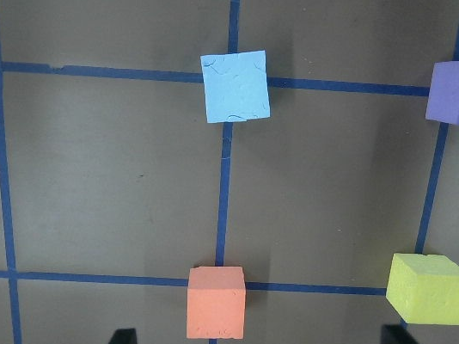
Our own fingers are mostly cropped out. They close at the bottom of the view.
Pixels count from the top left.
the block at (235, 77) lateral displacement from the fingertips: Left 0.4 centimeters
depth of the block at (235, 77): 36.2 centimeters
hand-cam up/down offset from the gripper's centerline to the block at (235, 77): Up 13.8 centimeters
